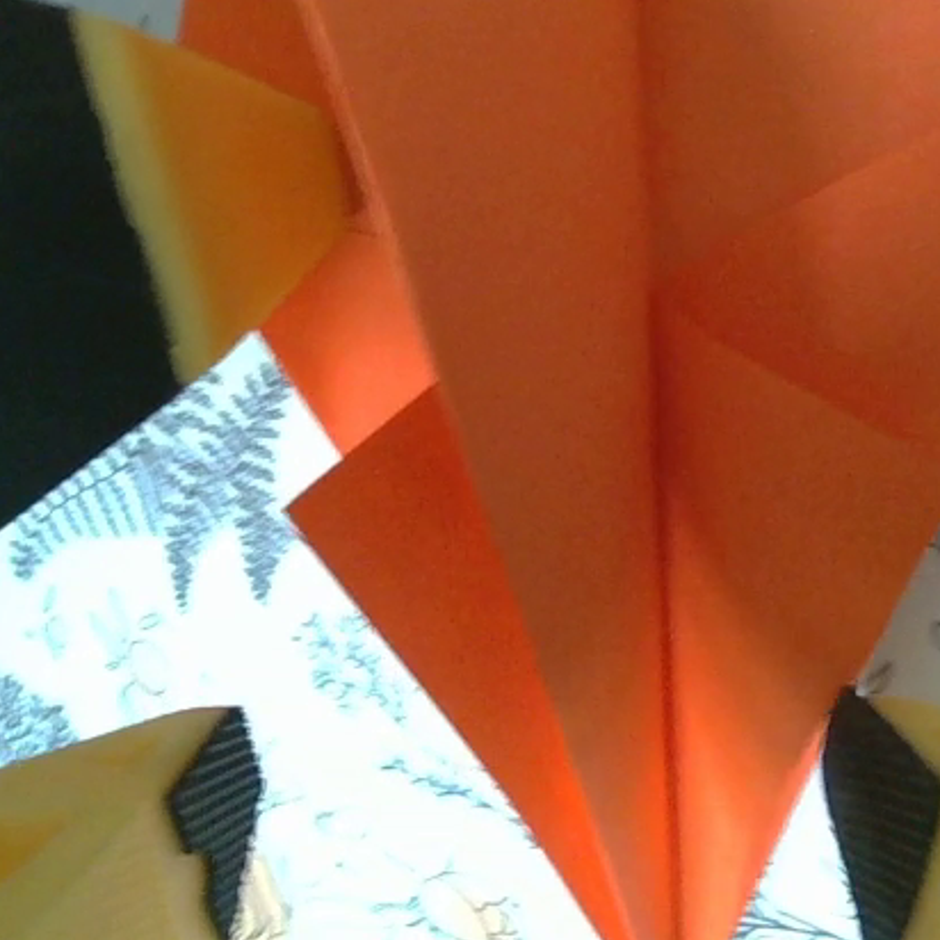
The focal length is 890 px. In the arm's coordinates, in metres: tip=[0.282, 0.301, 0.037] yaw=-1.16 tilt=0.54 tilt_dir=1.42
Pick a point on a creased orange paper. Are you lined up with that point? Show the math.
Creased orange paper: pixel (733, 142)
Where the gripper would land: (631, 648)
Error right in the image: about 0.013 m
Error up in the image: about 0.062 m
Image right, in the arm's axes = (cos(yaw), sin(yaw)) = (cos(-1.16), sin(-1.16)) = (0.399, -0.917)
Image up, in the arm's axes = (-sin(yaw), cos(yaw)) = (0.917, 0.399)
Move = error right * image right + error up * image up = 0.013 * (0.399, -0.917) + 0.062 * (0.917, 0.399) = (0.062, 0.013) m
New position = tip + move = (0.282, 0.301) + (0.062, 0.013) = (0.344, 0.314) m
Distance to move = sqrt(0.062^2 + 0.013^2) = 0.063 m
Lined up (within 0.02 m)? 0.063 >= 0.02, so no
